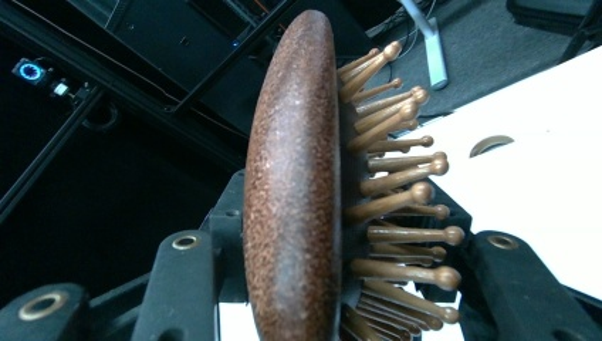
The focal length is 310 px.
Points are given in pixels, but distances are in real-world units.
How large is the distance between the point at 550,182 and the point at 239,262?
298 millimetres

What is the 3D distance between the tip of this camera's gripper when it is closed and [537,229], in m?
0.240

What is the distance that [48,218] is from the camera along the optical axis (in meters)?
1.066

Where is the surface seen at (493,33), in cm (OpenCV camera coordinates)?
(79.3, -56.1, 125.8)

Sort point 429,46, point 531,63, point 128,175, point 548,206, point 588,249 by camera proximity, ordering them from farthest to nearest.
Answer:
point 429,46, point 128,175, point 531,63, point 548,206, point 588,249

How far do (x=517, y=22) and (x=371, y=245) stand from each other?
88.1cm

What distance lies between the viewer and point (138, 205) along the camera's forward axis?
1.337 m

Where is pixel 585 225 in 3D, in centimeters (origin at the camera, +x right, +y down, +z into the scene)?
(21.8, 4.2, 23.4)

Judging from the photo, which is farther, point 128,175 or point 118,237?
point 128,175

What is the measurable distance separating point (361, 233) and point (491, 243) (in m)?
0.030

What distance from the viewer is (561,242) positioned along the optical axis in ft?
0.785

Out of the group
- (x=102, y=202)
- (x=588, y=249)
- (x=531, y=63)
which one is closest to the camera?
(x=588, y=249)

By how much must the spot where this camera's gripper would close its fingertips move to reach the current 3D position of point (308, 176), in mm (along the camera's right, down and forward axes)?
(-7, -5, -55)

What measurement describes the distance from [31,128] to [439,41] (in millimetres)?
1714

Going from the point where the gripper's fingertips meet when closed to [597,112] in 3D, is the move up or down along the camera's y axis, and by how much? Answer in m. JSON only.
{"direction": "up", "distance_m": 0.056}

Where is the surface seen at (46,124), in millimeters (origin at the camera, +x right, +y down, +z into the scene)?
(-946, -169, 1139)

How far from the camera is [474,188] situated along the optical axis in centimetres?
31.1

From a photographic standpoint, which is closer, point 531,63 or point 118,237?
point 531,63

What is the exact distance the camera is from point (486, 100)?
0.382 m

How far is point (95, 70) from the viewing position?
1210 mm

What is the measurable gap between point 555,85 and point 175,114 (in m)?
1.364

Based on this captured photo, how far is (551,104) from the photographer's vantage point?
32.2 cm

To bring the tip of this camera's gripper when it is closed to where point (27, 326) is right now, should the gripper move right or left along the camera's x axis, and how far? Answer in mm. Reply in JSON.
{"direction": "left", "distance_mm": 53}

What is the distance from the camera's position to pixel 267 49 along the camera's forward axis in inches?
71.22

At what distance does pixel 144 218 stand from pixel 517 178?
139.2 cm

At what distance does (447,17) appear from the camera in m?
1.515

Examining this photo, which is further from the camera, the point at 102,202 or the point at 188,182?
the point at 188,182
